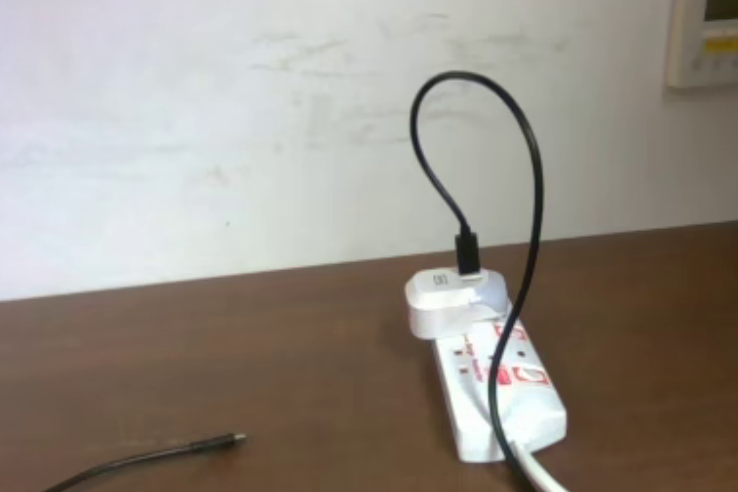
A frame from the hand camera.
Teleop here, how wide is the white plug adapter near (453, 299) so I can set the jaws?
Approx. 0.045m.

So how long's the white plug adapter near (453, 299)?
Approx. 0.067m.

